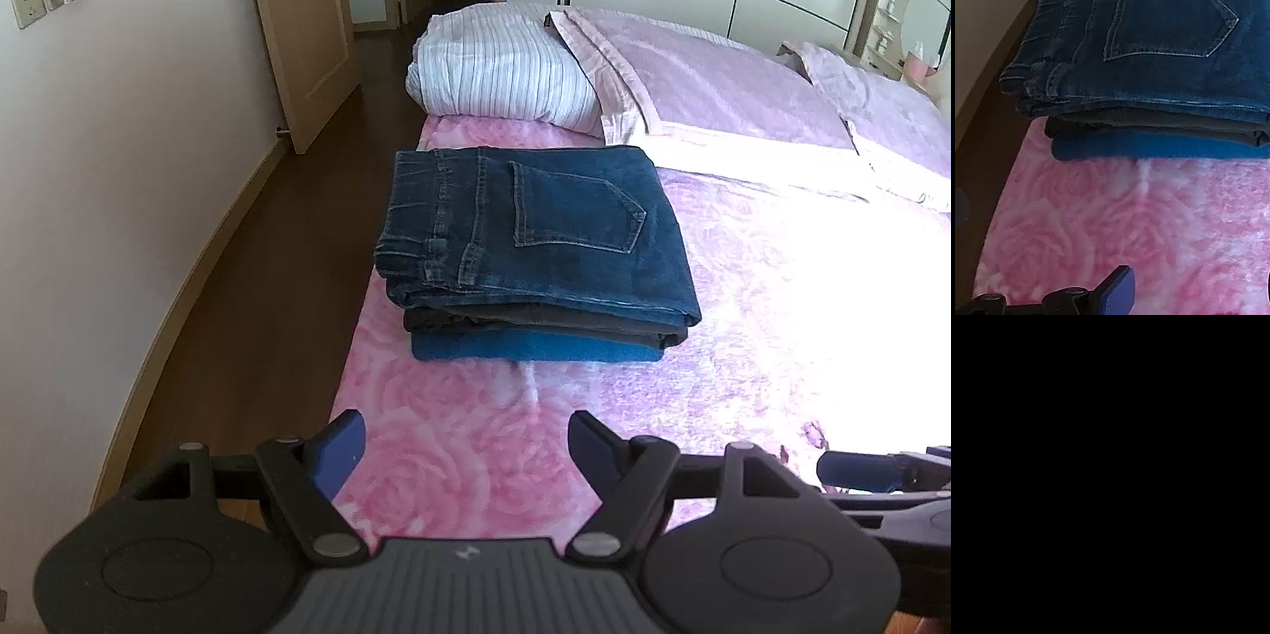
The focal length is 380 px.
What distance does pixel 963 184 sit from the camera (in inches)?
51.43

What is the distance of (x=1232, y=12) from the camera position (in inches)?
15.10

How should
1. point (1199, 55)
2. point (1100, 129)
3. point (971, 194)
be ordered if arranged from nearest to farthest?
1. point (1199, 55)
2. point (1100, 129)
3. point (971, 194)

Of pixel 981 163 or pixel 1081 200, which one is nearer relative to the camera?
pixel 1081 200

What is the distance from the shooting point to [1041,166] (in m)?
0.508

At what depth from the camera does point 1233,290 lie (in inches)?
13.81

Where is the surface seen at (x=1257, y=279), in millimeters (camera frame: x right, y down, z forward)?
(144, 124, 350)

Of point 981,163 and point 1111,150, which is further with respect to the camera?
point 981,163

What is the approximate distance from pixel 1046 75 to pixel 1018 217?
0.619 ft

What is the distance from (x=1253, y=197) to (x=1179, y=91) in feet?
0.504

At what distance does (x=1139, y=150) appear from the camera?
1.478 feet

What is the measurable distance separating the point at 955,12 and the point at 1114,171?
1207mm

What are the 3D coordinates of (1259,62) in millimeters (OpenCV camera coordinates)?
(139, -95, 342)

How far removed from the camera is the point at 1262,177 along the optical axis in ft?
1.361

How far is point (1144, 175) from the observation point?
45.5 cm

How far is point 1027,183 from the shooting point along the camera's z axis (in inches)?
19.66

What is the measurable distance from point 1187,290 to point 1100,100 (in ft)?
0.697

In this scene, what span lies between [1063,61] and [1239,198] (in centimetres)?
24.8

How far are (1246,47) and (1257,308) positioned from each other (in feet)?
0.862

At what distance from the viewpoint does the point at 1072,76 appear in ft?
1.215

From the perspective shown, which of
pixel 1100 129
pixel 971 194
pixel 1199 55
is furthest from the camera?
pixel 971 194

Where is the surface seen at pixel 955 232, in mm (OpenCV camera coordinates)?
(-550, 241, 1212)

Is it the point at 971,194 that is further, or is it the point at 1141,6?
the point at 971,194
